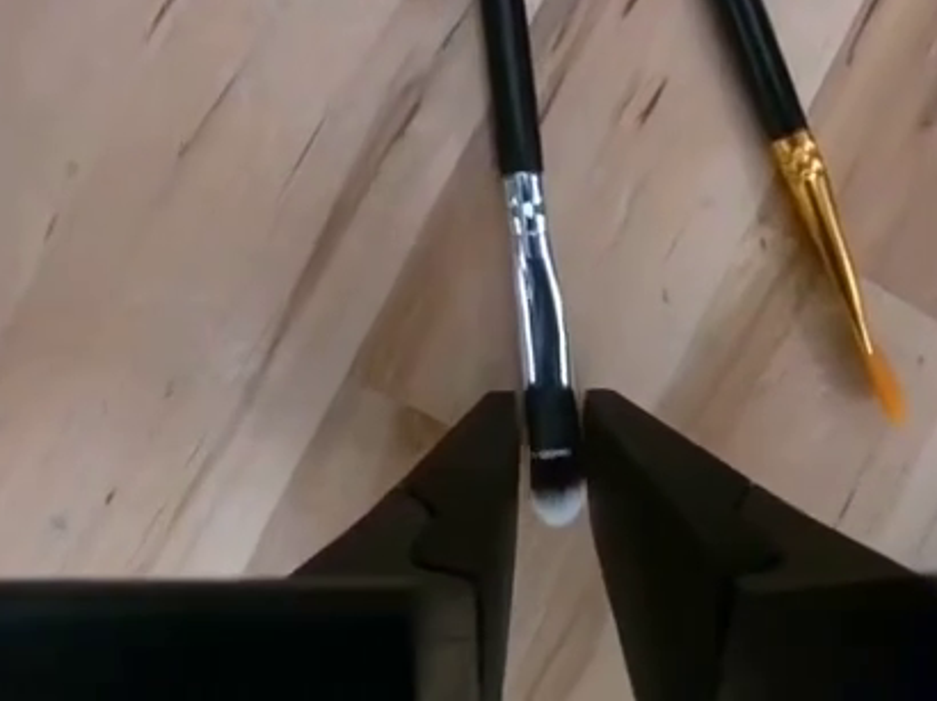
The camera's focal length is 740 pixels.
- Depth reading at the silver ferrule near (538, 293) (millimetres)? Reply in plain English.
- The camera sees the silver ferrule near (538, 293) at a depth of 100 millimetres.
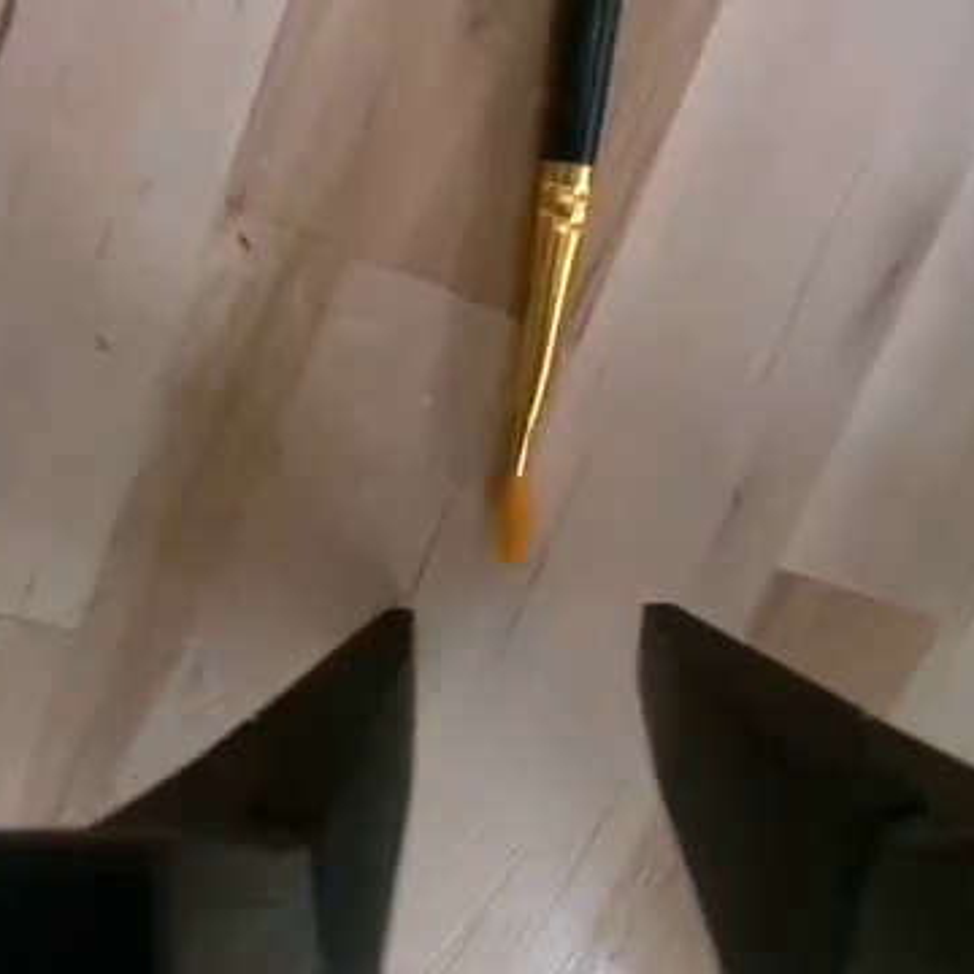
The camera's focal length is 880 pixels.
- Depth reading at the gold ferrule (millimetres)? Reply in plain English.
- The camera sees the gold ferrule at a depth of 97 millimetres.
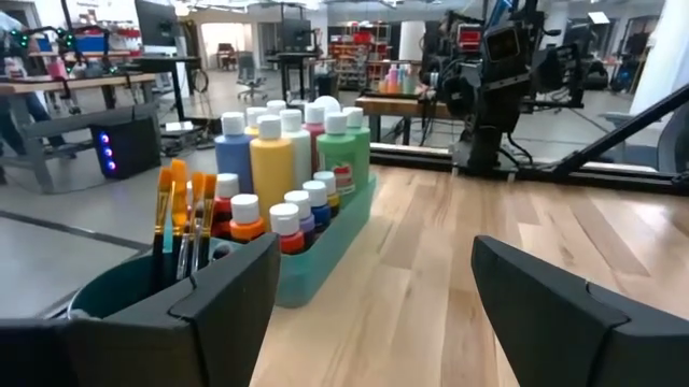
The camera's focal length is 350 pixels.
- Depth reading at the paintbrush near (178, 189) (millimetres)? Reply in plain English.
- The camera sees the paintbrush near (178, 189) at a depth of 241 millimetres.
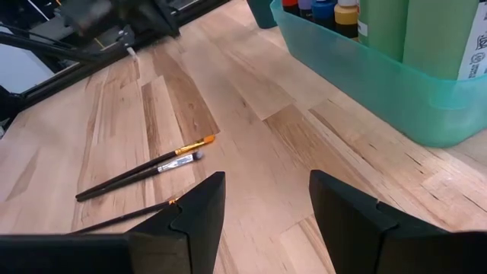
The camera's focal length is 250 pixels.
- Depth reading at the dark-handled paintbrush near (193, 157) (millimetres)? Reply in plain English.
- The camera sees the dark-handled paintbrush near (193, 157) at a depth of 259 millimetres.
